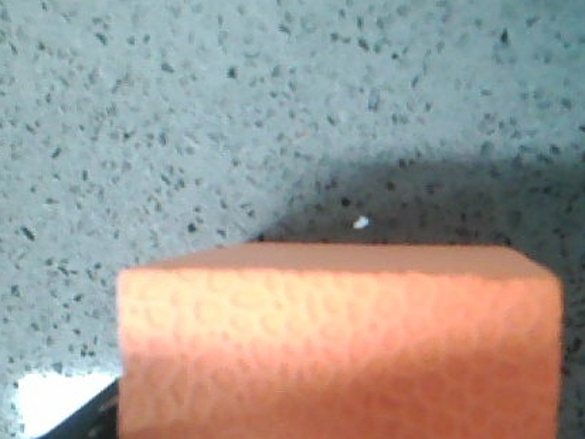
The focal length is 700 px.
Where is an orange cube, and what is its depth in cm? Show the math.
Pixel: (337, 408)
Opposite edges: (119, 416), (555, 416)
Apparent size = 555 − 119 = 436 px
Actual size ≈ 5.7 cm
Depth = focal length × actual size / apparent size = 700 × 5.7 / 436 = 9.2 cm
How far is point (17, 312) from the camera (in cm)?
16.0
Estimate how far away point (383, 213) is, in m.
0.15
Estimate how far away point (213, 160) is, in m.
0.15
